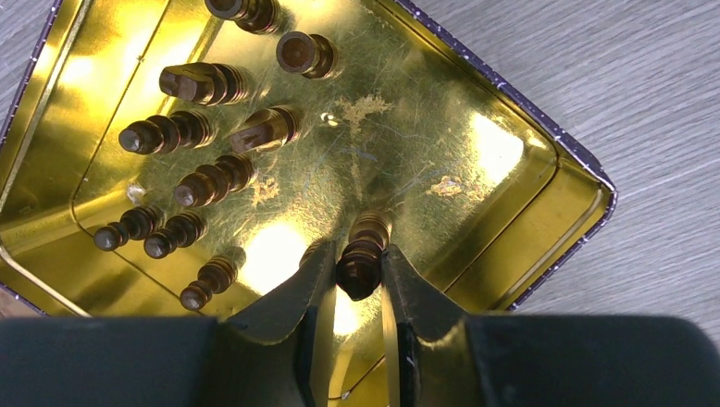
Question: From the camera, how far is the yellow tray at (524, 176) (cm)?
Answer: 16.5 centimeters

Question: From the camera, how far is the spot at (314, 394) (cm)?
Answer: 9.9 centimeters

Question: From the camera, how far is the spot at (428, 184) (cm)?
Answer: 17.1 centimeters

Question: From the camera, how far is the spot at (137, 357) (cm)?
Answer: 3.2 centimeters

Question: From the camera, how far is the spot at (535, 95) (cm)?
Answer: 15.9 centimeters

